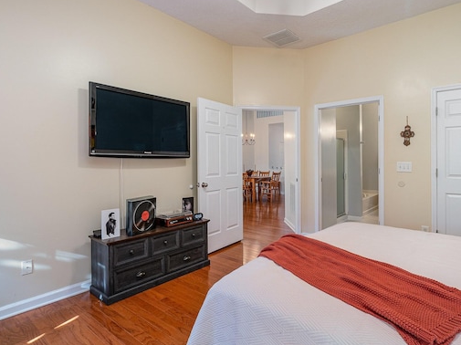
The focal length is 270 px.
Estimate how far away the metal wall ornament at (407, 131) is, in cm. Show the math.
Edge pixels: (407, 116), (406, 146)
True span ≈ 37.5 cm
Span in the image = √((407 − 406)² + (146 − 116)²) = 30 px
Depth = focal length × true span ÷ span in the image = 270 × 37.5 ÷ 30 = 337.5 cm
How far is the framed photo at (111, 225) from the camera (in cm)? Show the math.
Edge pixels: (110, 209), (110, 238)
True span ≈ 26.5 cm
Span in the image = 238 − 209 = 29 px
Depth = focal length × true span ÷ span in the image = 270 × 26.5 ÷ 29 = 246.7 cm
